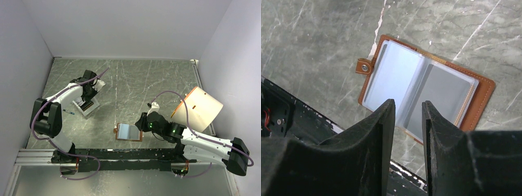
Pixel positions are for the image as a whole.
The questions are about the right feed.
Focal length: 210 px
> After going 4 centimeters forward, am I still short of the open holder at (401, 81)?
yes
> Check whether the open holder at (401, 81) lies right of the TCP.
no
